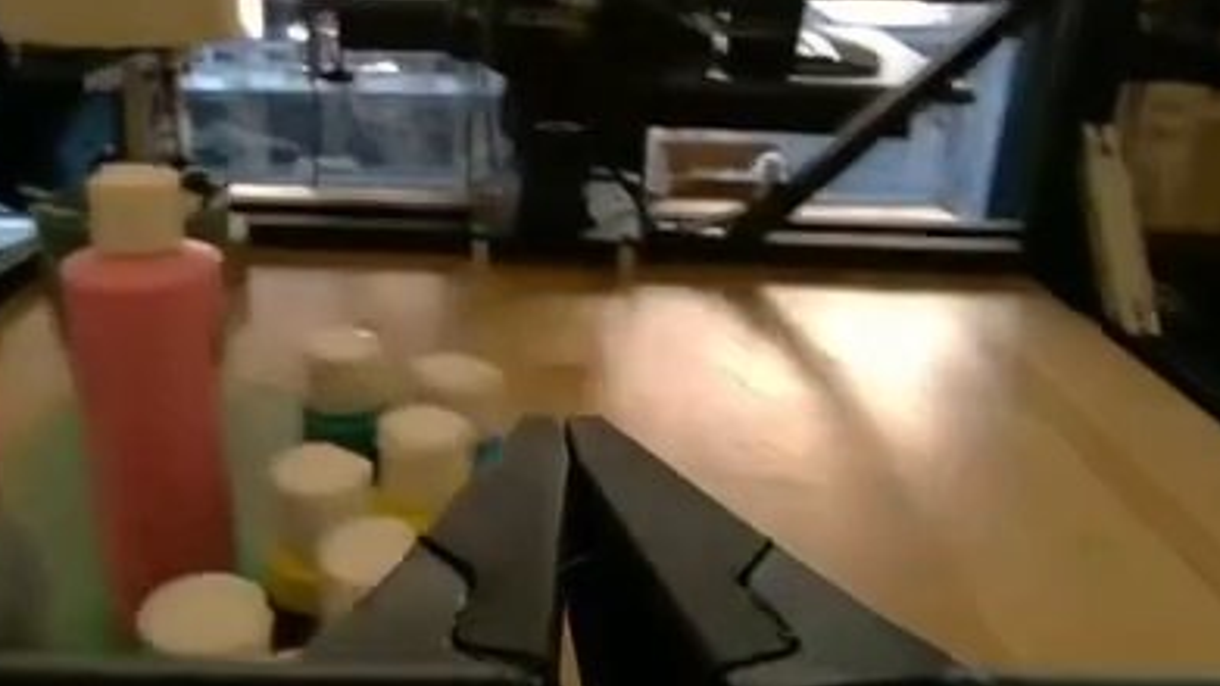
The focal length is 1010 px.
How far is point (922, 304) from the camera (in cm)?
68.0
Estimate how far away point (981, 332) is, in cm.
63.4
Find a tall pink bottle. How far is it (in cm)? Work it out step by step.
Position in the image: (145, 279)
Edges: (82, 399), (219, 387)
Span in the image = sqrt((219 - 82)**2 + (399 - 387)**2) = 138 px
Actual span ~ 4.3 cm
Depth = focal length * actual span / span in the image = 1010 * 4.3 / 138 = 31.5 cm
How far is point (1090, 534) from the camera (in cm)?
42.5
